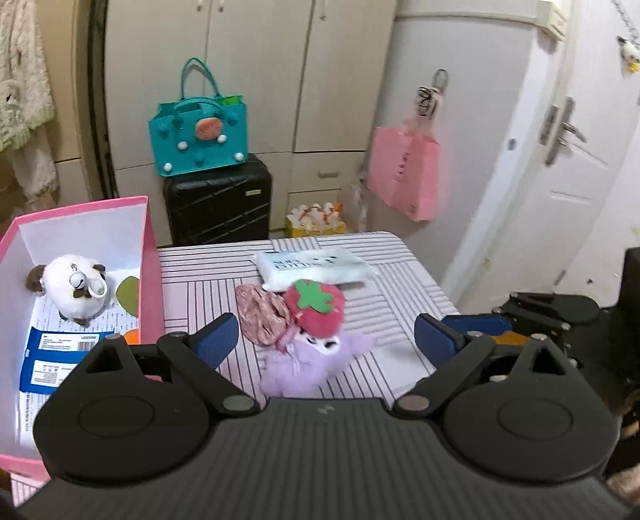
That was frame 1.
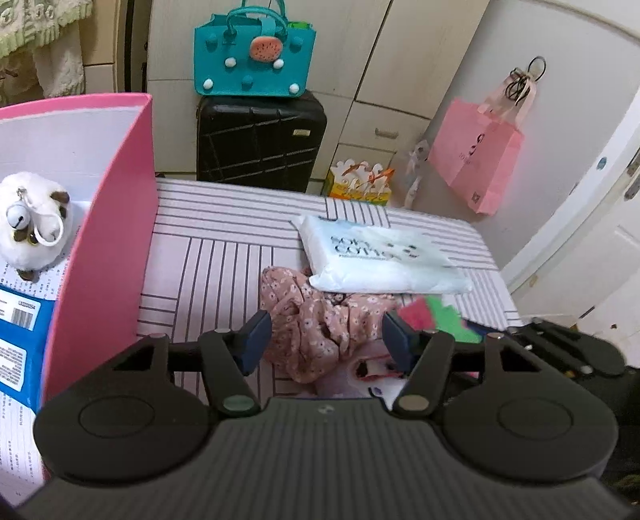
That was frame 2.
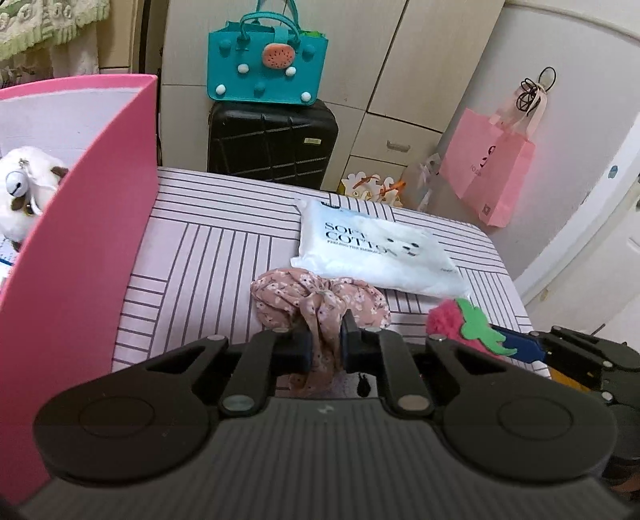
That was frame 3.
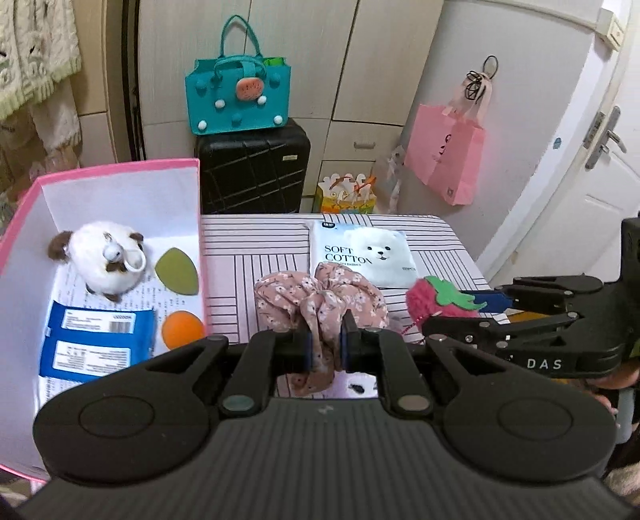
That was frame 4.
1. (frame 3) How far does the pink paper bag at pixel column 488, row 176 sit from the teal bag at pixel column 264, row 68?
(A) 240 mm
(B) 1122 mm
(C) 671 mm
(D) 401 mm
C
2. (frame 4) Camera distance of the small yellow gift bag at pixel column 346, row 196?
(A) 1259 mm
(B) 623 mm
A
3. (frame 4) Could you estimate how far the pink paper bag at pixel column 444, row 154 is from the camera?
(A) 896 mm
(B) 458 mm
A
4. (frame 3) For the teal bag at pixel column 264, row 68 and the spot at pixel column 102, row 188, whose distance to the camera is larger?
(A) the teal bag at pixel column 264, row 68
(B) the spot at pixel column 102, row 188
A
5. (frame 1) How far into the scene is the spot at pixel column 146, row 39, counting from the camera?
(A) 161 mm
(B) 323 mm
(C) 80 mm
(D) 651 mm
D
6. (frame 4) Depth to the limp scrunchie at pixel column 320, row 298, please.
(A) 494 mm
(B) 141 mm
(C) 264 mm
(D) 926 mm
B
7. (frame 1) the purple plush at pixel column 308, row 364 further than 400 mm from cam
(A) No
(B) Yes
A
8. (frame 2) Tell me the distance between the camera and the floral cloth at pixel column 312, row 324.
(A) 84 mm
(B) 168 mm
B
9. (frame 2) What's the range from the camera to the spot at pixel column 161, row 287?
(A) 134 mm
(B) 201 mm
B
